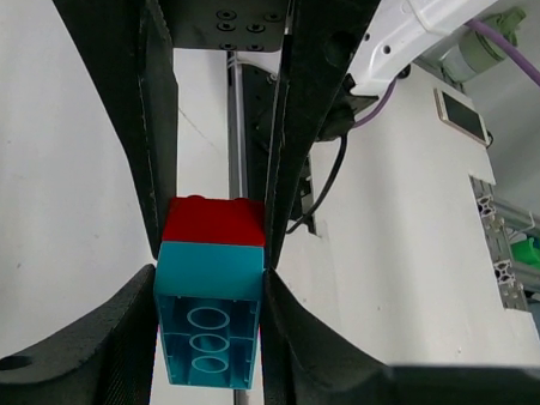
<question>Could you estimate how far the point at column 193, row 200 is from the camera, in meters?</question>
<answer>0.153 meters</answer>
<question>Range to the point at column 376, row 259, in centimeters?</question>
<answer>62.6 centimeters</answer>
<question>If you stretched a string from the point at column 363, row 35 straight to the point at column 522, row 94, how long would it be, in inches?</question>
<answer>47.3 inches</answer>
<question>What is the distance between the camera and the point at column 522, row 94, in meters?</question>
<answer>1.148 meters</answer>
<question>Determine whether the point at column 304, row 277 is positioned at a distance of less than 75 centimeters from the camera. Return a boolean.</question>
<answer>true</answer>
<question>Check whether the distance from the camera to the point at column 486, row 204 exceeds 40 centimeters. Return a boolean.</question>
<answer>true</answer>
